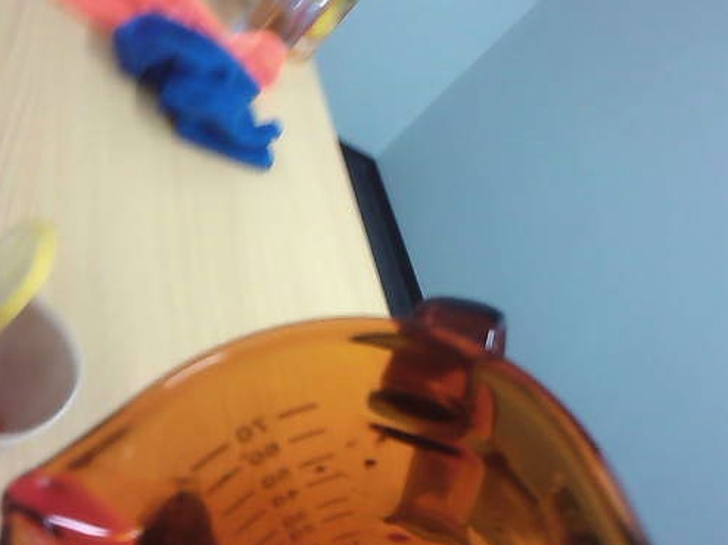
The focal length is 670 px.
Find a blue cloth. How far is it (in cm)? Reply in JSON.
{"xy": [202, 84], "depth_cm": 59.8}
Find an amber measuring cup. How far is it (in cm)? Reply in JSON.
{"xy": [344, 460], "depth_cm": 9.0}
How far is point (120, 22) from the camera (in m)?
0.631
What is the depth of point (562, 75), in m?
2.152
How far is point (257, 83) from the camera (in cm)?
70.2
